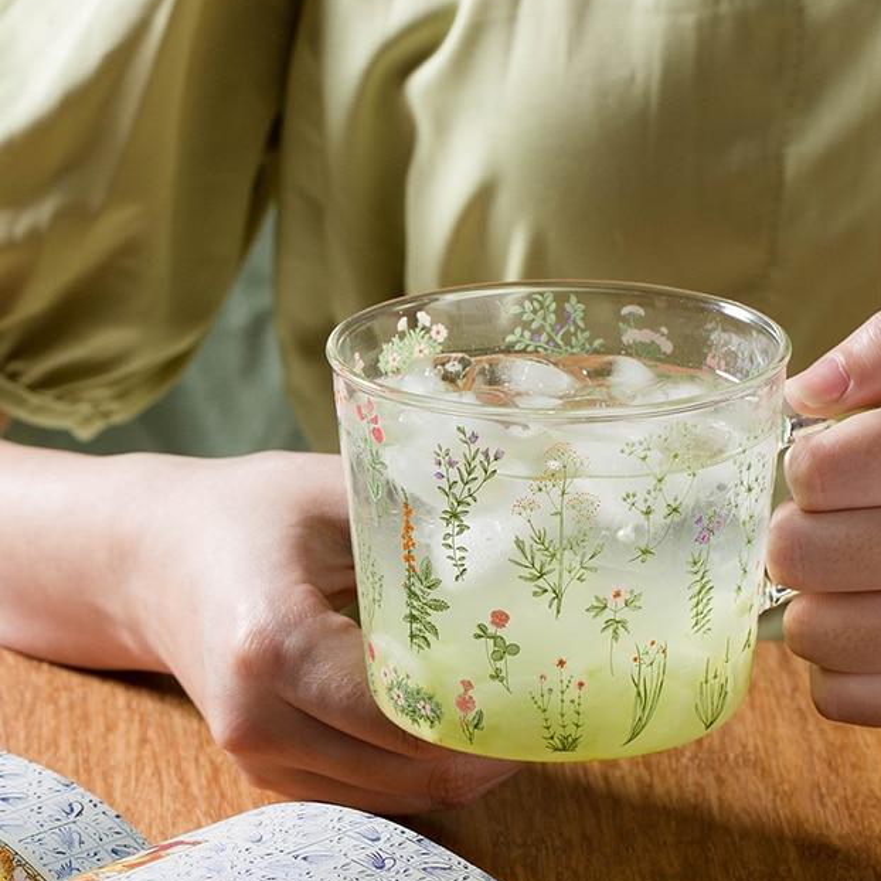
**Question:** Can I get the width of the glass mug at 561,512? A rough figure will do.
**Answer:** 99 mm

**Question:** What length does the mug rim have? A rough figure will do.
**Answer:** 98 mm

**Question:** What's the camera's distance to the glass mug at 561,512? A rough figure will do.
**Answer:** 492 mm

